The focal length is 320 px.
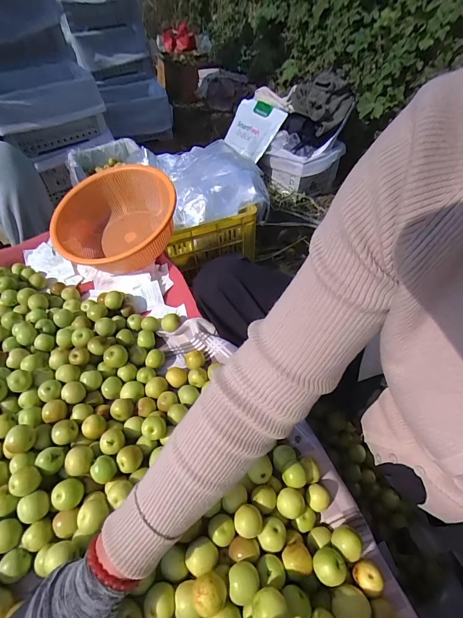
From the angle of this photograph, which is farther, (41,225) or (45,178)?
(45,178)

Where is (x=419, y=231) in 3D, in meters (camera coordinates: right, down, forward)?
(0.100, -0.041, 0.172)

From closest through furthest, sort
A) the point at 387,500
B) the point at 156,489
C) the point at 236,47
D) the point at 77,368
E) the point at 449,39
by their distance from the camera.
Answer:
the point at 156,489
the point at 77,368
the point at 387,500
the point at 449,39
the point at 236,47

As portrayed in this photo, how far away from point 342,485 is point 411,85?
5.759ft

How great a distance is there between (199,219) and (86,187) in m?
0.35

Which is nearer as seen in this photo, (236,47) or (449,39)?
(449,39)

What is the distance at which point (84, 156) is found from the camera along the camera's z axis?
1.51 meters

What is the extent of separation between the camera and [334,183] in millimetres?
1696

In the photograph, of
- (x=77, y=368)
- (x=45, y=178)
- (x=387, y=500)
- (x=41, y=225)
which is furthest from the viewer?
(x=45, y=178)

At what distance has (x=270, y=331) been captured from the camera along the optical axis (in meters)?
0.28

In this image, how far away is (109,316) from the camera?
1.993 feet

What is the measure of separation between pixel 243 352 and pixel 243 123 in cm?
160.3

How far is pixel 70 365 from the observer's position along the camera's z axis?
509 millimetres

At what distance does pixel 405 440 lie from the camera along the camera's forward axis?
360 mm

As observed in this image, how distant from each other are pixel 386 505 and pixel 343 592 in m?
0.34

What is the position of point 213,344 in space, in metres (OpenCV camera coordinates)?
(-0.030, 0.058, 0.535)

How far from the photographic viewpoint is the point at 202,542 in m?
0.36

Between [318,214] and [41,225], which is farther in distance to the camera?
[318,214]

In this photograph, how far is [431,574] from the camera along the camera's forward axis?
0.56 m

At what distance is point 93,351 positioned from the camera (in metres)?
0.54

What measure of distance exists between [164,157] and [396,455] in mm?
1096

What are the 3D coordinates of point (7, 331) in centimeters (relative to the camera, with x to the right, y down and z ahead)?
(-40.5, 4.1, 58.3)

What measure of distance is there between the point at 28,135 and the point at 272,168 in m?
1.17
